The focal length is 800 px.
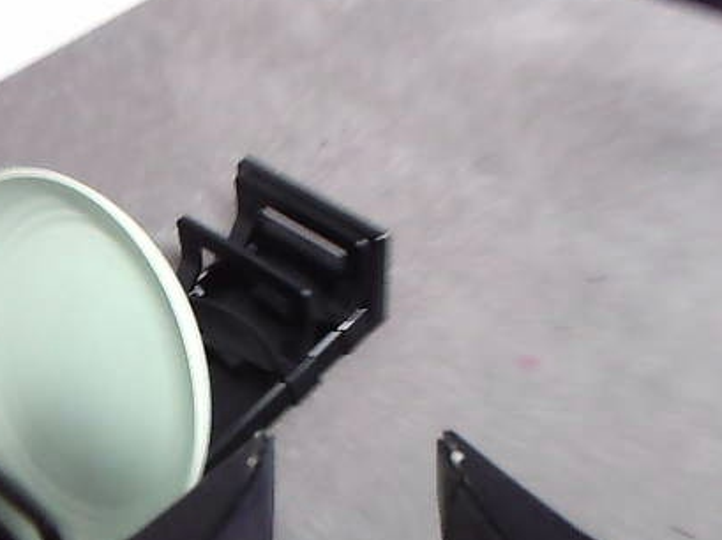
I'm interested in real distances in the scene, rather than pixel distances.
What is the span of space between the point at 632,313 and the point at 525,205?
0.120 metres

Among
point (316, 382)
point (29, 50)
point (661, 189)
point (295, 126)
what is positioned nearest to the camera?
point (316, 382)

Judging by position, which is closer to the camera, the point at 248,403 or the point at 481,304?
the point at 248,403

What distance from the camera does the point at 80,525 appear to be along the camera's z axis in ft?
1.323

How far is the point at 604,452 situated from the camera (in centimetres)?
46.0

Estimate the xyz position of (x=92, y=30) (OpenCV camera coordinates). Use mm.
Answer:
(-254, -227, 770)

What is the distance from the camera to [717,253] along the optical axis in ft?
1.869

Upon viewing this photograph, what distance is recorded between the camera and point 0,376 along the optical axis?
0.435 m

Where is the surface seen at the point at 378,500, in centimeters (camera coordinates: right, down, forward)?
(1.0, 12.8, 44.1)

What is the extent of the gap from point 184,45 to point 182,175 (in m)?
0.183

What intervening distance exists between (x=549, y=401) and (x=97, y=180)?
0.381m

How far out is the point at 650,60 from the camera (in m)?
0.730

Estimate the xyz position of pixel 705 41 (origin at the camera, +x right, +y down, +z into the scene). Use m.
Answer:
(0.316, -0.210, 0.752)

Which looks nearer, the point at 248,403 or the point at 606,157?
the point at 248,403

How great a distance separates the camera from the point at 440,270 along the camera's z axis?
1.842 feet

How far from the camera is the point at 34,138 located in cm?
66.3

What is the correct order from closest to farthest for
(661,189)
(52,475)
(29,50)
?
(52,475) → (661,189) → (29,50)

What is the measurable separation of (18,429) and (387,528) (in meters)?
0.208

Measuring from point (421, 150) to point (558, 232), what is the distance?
134 millimetres

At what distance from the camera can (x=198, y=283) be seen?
1.719 ft

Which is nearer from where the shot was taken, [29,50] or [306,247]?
[306,247]

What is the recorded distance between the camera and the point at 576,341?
1.694ft

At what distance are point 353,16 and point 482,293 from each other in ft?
1.204
